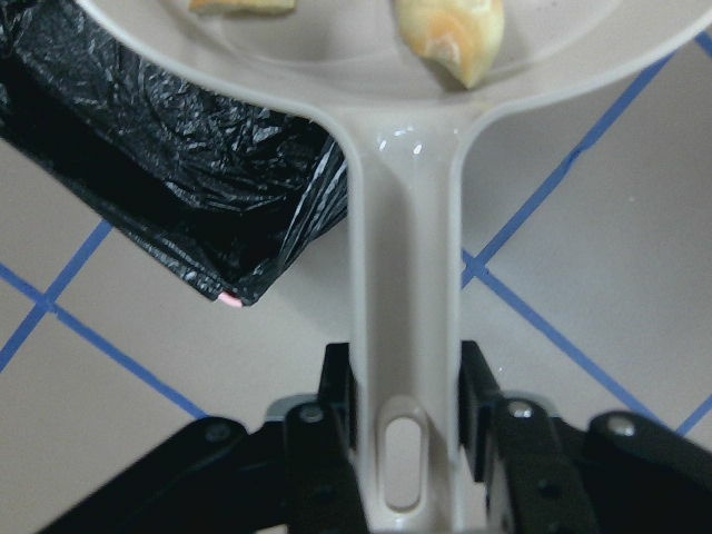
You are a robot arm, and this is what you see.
[request] From this vantage point, how far off is the off-white dustpan at column 405, row 279, in centimetres? Round it. Reply in plain English.
[reply] The distance from the camera to the off-white dustpan at column 405, row 279 is 14 cm.
[request] From this vantage point, how far off is the point at column 288, row 59, in centimetres? Round it. Reply in plain English.
[reply] The distance from the camera to the point at column 288, row 59 is 18 cm.
[request] From this vantage point, how far off is the point at column 134, row 305, in centimetres? Round it. Reply in plain English.
[reply] The distance from the camera to the point at column 134, row 305 is 40 cm.
[request] From this vantage point, how far off is the point at column 274, row 303, in centimetres? Round it. Reply in plain English.
[reply] The distance from the camera to the point at column 274, row 303 is 40 cm.
